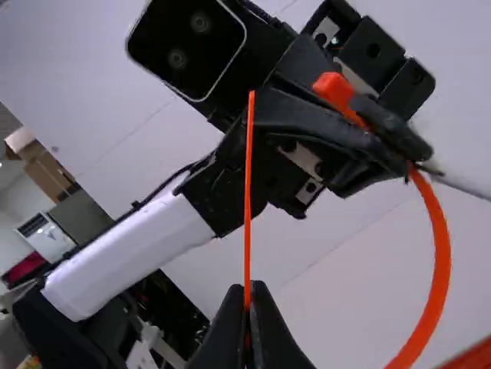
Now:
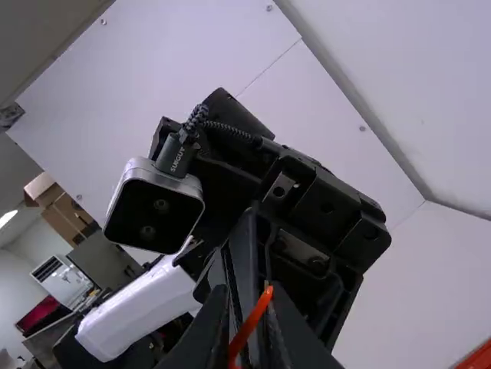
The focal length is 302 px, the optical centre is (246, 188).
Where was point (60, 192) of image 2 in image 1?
[43, 149]
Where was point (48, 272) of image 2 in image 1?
[34, 228]
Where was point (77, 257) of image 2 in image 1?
[58, 215]
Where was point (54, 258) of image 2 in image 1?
[39, 215]
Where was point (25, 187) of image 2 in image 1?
[7, 140]
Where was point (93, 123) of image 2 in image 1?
[71, 64]
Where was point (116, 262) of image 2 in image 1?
[99, 221]
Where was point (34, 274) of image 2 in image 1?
[20, 229]
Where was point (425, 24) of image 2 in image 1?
out of view
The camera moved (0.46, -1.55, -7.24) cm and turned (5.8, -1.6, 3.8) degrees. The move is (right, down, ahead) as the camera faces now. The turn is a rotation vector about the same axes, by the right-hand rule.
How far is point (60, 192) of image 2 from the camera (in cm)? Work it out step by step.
Same point in image 1: (43, 149)
Lens distortion: small
With the camera's turn undone = (43, 149) rotated by (-5.8, 1.6, -3.8) degrees = (55, 193)
Parallax in x = 55 − 60 = -5 px, too small to triangulate
Estimated depth ≈ 258.6 cm
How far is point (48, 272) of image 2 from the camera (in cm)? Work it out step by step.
Same point in image 1: (34, 228)
Lens distortion: small
With the camera's turn undone = (34, 228) rotated by (-5.8, 1.6, -3.8) degrees = (46, 272)
Parallax in x = 46 − 48 = -2 px, too small to triangulate
Estimated depth ≈ 494.3 cm
